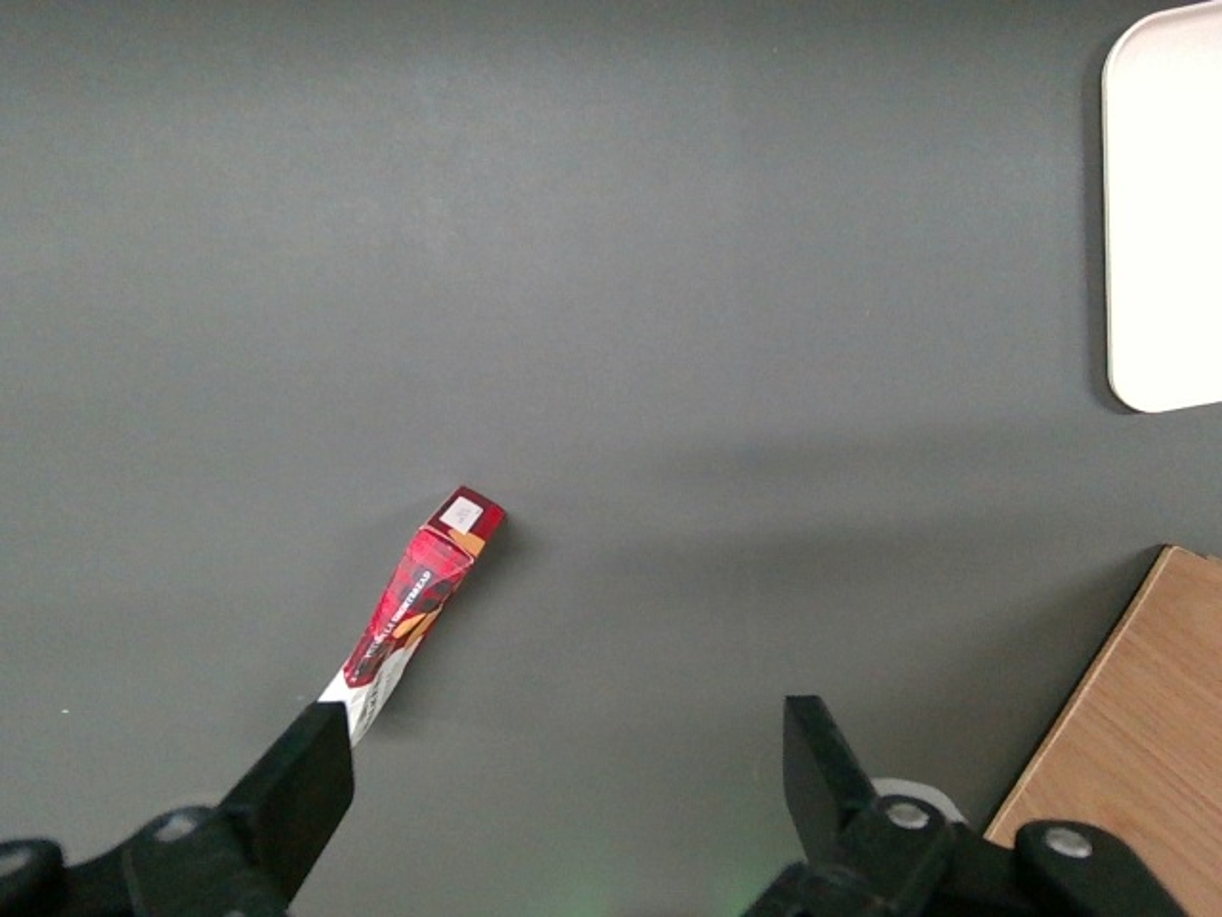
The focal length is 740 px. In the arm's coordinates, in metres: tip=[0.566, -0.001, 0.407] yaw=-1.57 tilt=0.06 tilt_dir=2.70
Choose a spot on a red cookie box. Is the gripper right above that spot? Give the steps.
Red cookie box: at (424, 597)
Spot straight below the gripper: (610, 420)
Gap right in the picture ≈ -0.120 m
Gap up in the picture ≈ -0.099 m
Picture right, in the arm's axes = (cos(yaw), sin(yaw)) = (cos(-1.57), sin(-1.57)) = (0.001, -1.000)
Picture up, in the arm's axes = (-sin(yaw), cos(yaw)) = (1.000, 0.001)
Move = gap right · picture right + gap up · picture up = -0.120 · (0.001, -1.000) + (-0.099) · (1.000, 0.001) = (-0.099, 0.120) m
Target = tip + move = (0.566, -0.001) + (-0.099, 0.120) = (0.467, 0.119) m
Distance to move = √((-0.099)² + 0.120²) = 0.156 m
Lined up (within 0.02 m)? 0.156 ≥ 0.02, so no
